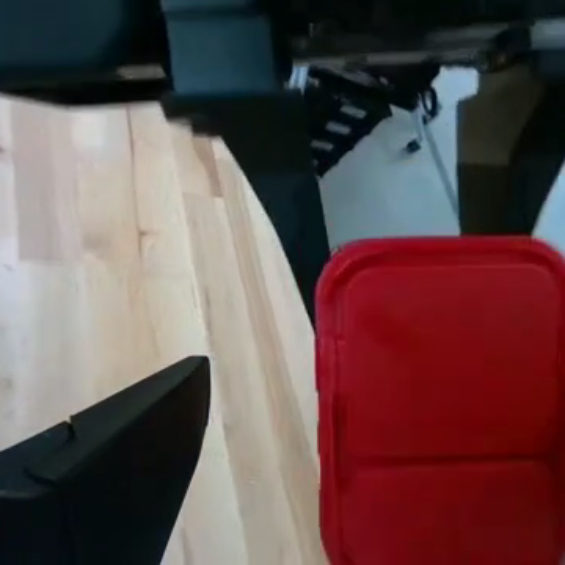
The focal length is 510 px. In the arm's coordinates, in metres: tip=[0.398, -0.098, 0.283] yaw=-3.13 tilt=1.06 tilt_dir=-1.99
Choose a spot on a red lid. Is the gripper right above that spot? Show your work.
Red lid: pixel (448, 391)
Spot straight below the gripper: (384, 376)
Error right in the picture ≈ -0.002 m
Error up in the picture ≈ -0.010 m
Picture right, in the arm's axes = (cos(yaw), sin(yaw)) = (cos(-3.13), sin(-3.13)) = (-1.000, -0.012)
Picture up, in the arm's axes = (-sin(yaw), cos(yaw)) = (0.012, -1.000)
Move = error right · picture right + error up · picture up = -0.002 · (-1.000, -0.012) + (-0.010) · (0.012, -1.000) = (0.002, 0.010) m
Goal = tip + move = (0.398, -0.098) + (0.002, 0.010) = (0.400, -0.088) m
Distance to move = √(0.002² + 0.010²) = 0.010 m
Lined up (within 0.02 m)? 0.010 < 0.02, so yes
